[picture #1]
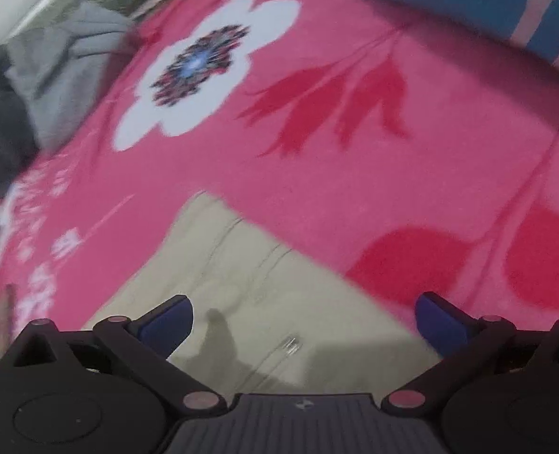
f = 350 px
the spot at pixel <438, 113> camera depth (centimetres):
17.4
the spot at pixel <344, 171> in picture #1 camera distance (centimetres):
18.8
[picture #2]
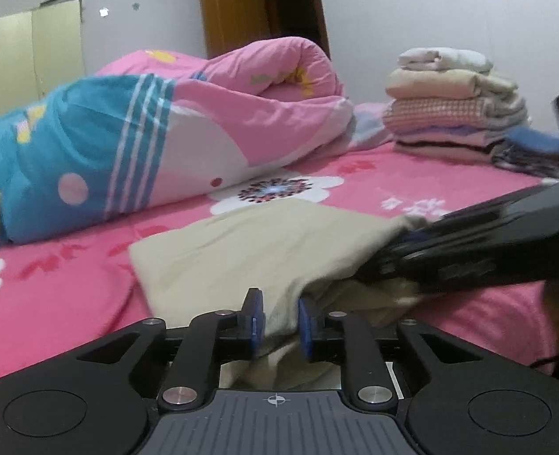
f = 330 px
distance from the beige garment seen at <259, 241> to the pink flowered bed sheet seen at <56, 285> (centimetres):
28.4
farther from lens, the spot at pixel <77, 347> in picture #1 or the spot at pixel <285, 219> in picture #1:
spot at pixel <285, 219> in picture #1
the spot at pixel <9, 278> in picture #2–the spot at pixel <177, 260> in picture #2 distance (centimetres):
36.6
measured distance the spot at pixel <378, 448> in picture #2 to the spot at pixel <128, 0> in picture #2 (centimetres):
327.4
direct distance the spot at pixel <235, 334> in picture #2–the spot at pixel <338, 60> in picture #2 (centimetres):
257.9
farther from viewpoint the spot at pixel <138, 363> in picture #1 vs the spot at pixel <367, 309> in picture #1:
spot at pixel <367, 309> in picture #1
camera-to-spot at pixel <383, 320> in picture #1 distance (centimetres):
13.2
